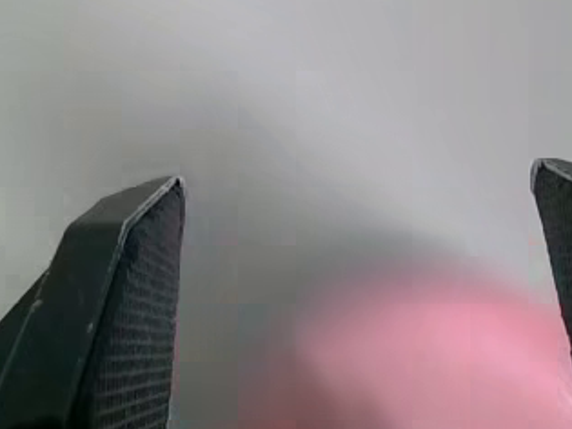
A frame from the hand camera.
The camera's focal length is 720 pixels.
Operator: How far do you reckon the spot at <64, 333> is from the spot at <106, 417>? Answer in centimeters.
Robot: Approx. 0.8 cm.
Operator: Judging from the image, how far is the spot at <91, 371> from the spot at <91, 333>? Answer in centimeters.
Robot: Approx. 0.4 cm.
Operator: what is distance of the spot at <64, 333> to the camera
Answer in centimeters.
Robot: Approx. 6.6 cm.
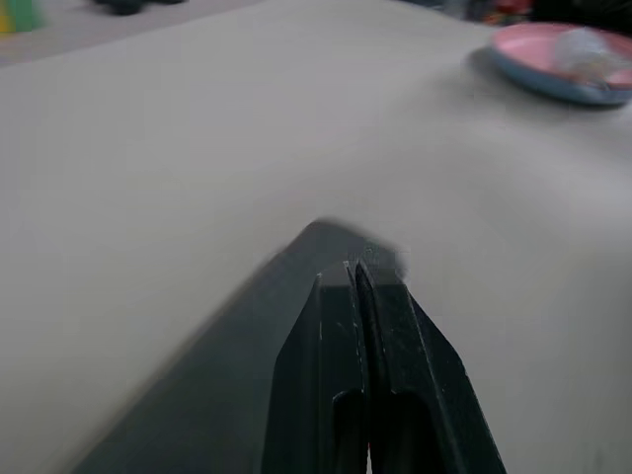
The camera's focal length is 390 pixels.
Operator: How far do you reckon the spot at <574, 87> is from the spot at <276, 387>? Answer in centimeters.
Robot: Approx. 45.9 cm.
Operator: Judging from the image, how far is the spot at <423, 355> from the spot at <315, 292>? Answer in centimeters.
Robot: Approx. 2.4 cm.
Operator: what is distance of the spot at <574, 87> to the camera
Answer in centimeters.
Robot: Approx. 39.0 cm.
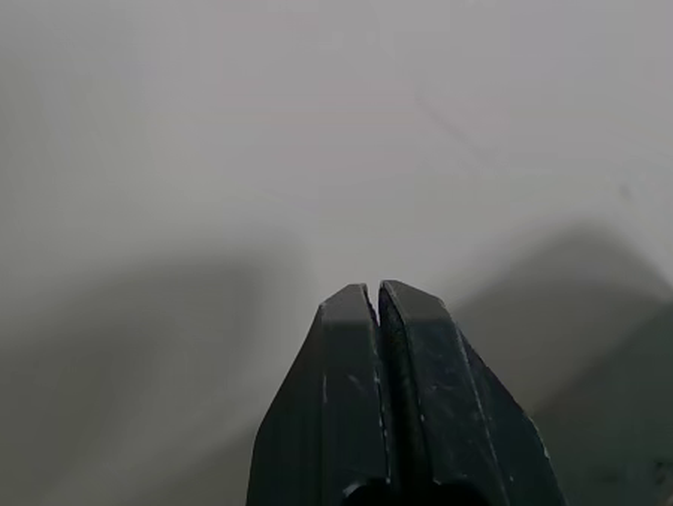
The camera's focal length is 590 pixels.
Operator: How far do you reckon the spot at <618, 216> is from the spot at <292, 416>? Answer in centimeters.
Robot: Approx. 14.0 cm.
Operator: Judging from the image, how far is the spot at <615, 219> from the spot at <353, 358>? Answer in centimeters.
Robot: Approx. 13.0 cm.
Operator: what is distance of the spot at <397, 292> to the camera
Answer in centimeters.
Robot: Approx. 8.6 cm.
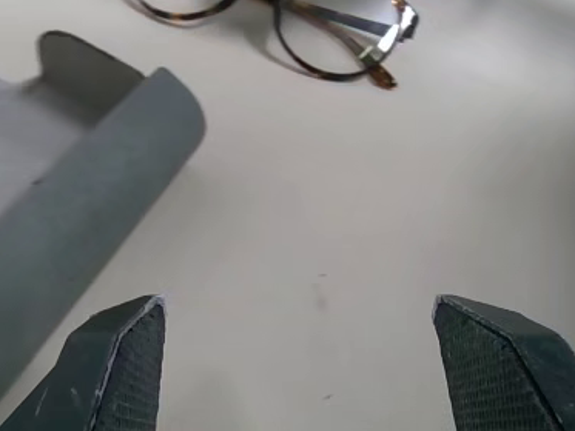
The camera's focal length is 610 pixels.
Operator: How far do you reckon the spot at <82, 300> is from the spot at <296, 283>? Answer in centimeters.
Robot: Approx. 6.4 cm.
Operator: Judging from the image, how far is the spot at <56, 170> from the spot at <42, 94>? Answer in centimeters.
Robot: Approx. 7.0 cm.
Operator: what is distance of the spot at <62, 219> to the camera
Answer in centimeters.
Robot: Approx. 15.0 cm.
